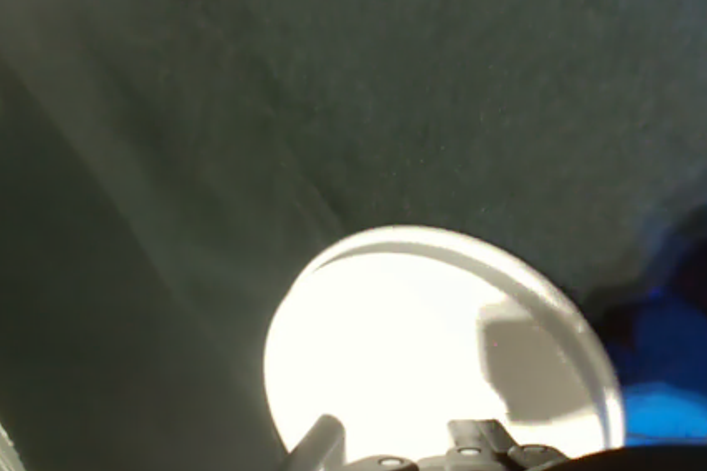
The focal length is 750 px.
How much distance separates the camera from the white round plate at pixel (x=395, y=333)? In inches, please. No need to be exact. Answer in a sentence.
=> The depth of the white round plate at pixel (x=395, y=333) is 11 inches.
